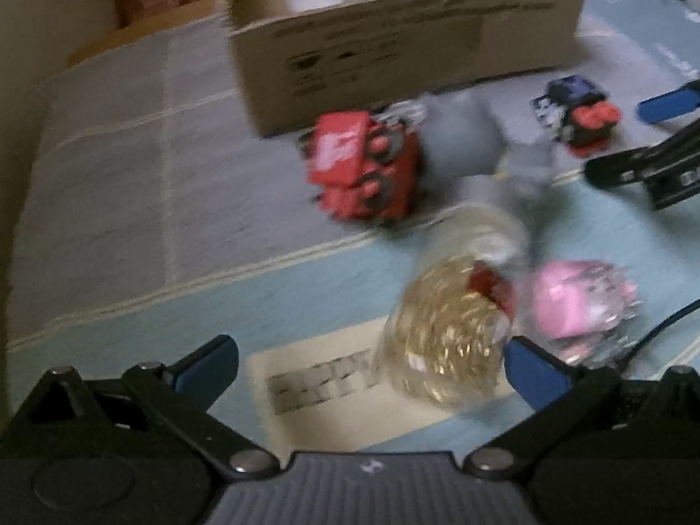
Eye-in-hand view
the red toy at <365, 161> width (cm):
5.3
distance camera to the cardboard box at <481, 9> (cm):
21.5
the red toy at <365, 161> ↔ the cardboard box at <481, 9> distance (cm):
13.2
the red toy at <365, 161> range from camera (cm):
18.1
